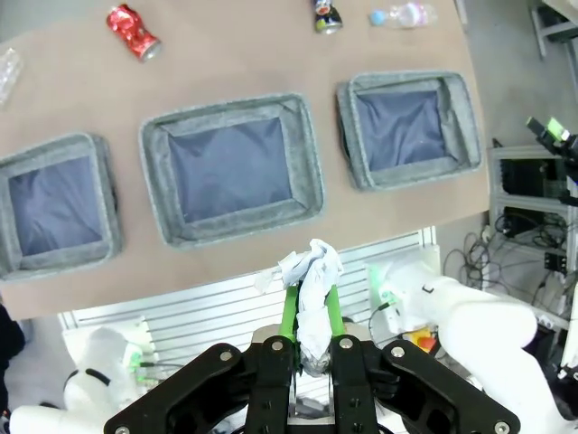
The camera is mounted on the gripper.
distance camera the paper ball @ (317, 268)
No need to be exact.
6 inches.
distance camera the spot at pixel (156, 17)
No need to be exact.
20 inches.
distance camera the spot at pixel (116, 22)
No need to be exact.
18 inches.
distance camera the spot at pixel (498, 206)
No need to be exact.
68 inches.
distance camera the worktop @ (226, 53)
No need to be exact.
22 inches.
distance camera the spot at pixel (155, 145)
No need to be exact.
21 inches.
